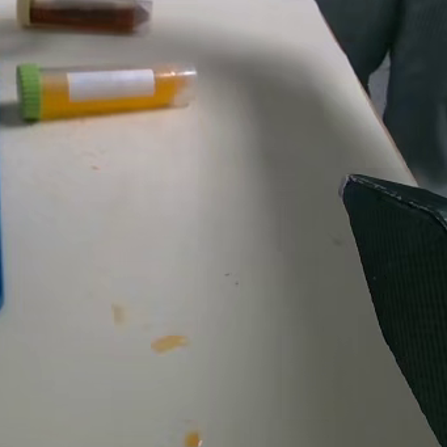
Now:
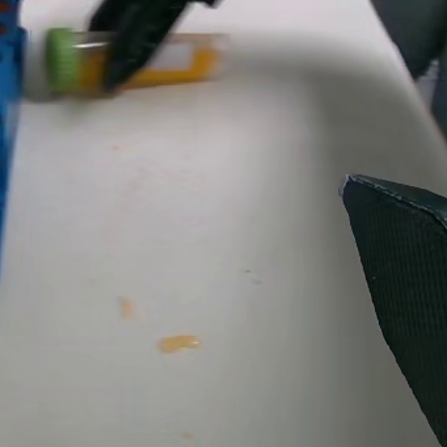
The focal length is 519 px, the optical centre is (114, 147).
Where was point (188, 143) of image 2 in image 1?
[161, 159]
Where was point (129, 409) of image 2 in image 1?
[130, 405]
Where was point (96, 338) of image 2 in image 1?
[95, 346]
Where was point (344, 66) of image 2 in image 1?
[297, 72]
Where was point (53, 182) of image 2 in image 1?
[40, 207]
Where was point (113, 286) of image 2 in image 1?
[105, 297]
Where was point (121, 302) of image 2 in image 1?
[114, 311]
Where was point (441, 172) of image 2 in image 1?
[389, 166]
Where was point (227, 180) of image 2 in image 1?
[199, 190]
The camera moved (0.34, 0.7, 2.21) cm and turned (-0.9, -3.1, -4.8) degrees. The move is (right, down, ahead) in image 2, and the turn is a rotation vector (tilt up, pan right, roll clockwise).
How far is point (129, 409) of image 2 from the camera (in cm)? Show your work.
Match in image 1: (130, 405)
Lens distortion: small
Without the rotation = (130, 405) rotated by (0.9, 3.1, 4.8) degrees = (137, 397)
Parallax in y = 397 − 409 = -12 px
Pixels from centre = 397 − 147 = 250 px
Depth = (focal length × move down − pixels from centre × move ahead) ÷ parallax = (519 × 0.7 − 250 × 2.21) ÷ (-12) = (363.3 − 552.5) ÷ (-12) = -189.2 ÷ (-12) = 15.8 cm
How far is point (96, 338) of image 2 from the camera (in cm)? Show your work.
Match in image 1: (95, 346)
Lens distortion: small
Without the rotation = (95, 346) rotated by (0.9, 3.1, 4.8) degrees = (107, 335)
Parallax in x = 107 − 96 = 11 px
Pixels from centre = 107 − 114 = -7 px
Depth = (focal length × move right − pixels from centre × move ahead) ÷ parallax = (519 × 0.34 − (-7) × 2.21) ÷ 11 = (176.46 − (-15.47)) ÷ 11 = 191.93 ÷ 11 = 17.4 cm
